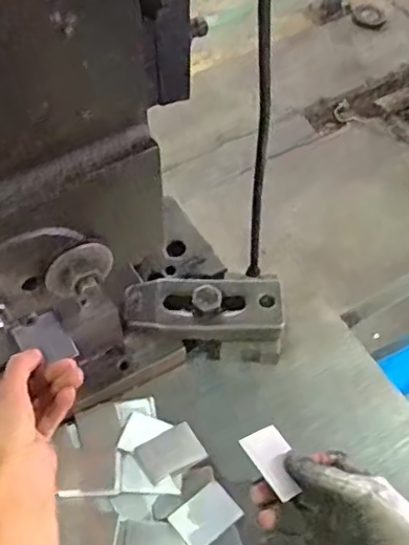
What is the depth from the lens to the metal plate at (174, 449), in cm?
49.9
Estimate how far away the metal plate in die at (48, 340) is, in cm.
47.4
